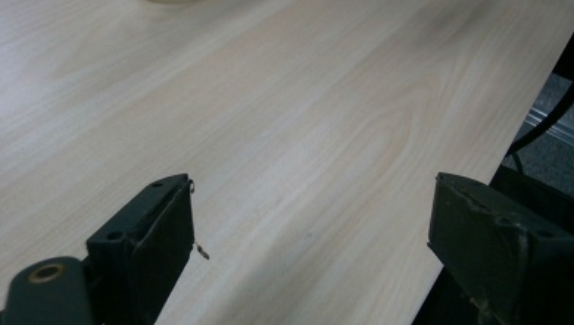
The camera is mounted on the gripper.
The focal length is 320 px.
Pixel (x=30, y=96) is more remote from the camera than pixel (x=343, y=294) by 4.7 centimeters.
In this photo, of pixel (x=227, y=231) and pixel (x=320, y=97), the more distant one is pixel (x=320, y=97).
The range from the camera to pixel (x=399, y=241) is 15.7 centimeters.
